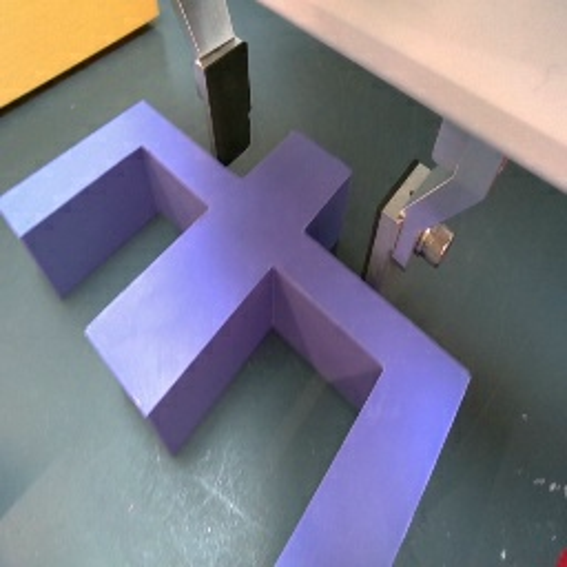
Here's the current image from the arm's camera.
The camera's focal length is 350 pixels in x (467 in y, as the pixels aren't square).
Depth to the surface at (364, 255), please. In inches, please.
6.2in
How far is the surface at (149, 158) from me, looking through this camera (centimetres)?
14.4cm
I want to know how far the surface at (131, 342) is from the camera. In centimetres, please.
10.2cm
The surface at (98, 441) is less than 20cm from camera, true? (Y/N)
Y
